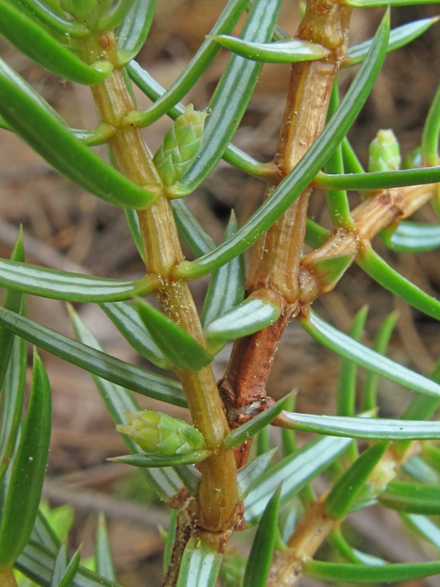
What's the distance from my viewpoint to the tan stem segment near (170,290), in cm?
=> 3.8 cm
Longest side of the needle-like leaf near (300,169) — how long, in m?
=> 0.016 m
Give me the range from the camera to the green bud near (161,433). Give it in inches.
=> 1.5 in
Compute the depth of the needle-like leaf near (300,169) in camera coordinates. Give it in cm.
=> 3.7 cm
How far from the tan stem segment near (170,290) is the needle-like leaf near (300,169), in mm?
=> 9 mm
